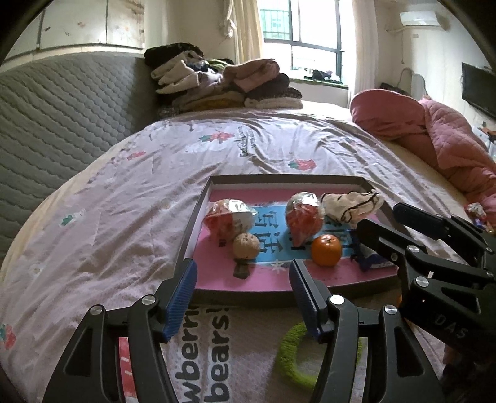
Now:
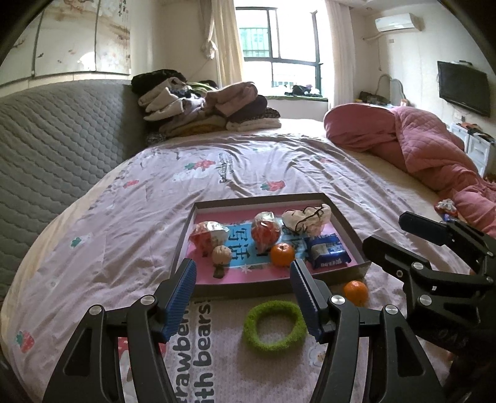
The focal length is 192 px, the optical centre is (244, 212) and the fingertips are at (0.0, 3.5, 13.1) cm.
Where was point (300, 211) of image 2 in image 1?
[347, 196]
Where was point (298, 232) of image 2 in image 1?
[341, 221]
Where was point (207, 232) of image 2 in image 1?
[228, 214]
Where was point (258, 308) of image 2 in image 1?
[300, 329]
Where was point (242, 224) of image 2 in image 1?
[270, 207]
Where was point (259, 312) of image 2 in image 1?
[301, 335]
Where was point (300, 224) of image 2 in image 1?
[347, 211]
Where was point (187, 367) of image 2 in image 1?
[195, 402]
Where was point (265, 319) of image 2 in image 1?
[306, 340]
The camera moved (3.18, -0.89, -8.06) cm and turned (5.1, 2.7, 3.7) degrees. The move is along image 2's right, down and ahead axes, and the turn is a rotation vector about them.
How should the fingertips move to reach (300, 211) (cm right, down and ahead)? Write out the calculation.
In image 1: (347, 196)
Lens distortion: too large to triangulate
Estimated depth ≈ 31.5 cm
Right of the camera = (x - centre x) * depth / focal length = (300 - 244) * 31.5 / 192 = 9.2 cm
Down from the camera = (y - centre y) * depth / focal length = (211 - 212) * 31.5 / 192 = -0.2 cm
Offset = (right, down, depth) - fingertips = (9.2, -0.2, 31.5) - (0.0, 3.5, 13.1) = (9.2, -3.7, 18.4) cm
Between the fingers? no
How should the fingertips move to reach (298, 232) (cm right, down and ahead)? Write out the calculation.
In image 1: (341, 221)
Lens distortion: too large to triangulate
Estimated depth ≈ 33.6 cm
Right of the camera = (x - centre x) * depth / focal length = (298 - 244) * 33.6 / 192 = 9.5 cm
Down from the camera = (y - centre y) * depth / focal length = (232 - 212) * 33.6 / 192 = 3.5 cm
Offset = (right, down, depth) - fingertips = (9.5, 3.5, 33.6) - (0.0, 3.5, 13.1) = (9.5, 0.0, 20.5) cm
Between the fingers? no
